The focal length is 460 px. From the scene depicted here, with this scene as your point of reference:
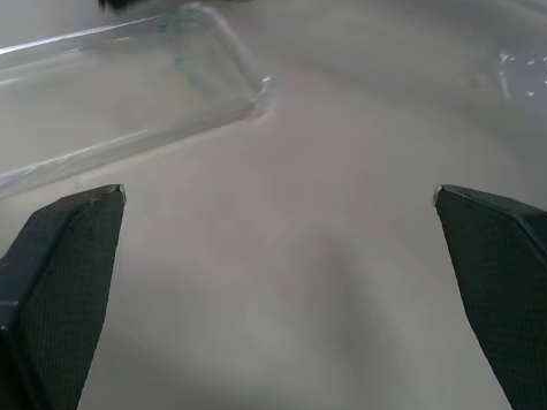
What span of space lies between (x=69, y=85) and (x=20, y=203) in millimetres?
52

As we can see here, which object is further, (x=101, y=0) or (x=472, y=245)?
(x=101, y=0)

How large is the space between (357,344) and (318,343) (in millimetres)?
11

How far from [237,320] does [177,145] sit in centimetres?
6.4

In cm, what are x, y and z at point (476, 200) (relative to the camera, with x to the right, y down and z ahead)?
(3.8, -0.1, 8.8)

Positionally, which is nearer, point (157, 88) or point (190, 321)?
point (190, 321)

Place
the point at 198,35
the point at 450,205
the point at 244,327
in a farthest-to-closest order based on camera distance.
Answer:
the point at 198,35
the point at 244,327
the point at 450,205

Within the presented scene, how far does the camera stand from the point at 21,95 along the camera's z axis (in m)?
0.149

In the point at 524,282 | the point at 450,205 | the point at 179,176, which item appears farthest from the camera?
the point at 179,176

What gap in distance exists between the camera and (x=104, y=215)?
0.086 m

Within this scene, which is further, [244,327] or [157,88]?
[157,88]

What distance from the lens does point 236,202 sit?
0.473 feet

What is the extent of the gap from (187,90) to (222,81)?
1.5 centimetres

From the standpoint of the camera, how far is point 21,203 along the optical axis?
0.418 feet

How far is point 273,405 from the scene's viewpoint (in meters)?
0.112

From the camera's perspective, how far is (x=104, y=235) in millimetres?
86

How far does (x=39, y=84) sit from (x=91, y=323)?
11.1 cm

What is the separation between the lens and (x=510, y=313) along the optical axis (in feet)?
0.255

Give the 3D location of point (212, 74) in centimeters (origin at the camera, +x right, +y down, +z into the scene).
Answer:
(-2.4, -5.2, 17.6)

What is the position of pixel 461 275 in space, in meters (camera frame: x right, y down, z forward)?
(0.038, 0.014, 0.095)

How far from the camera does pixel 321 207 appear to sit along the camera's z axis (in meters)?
0.150

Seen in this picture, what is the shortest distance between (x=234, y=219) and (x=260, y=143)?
34 millimetres

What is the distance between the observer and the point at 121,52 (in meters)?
0.172
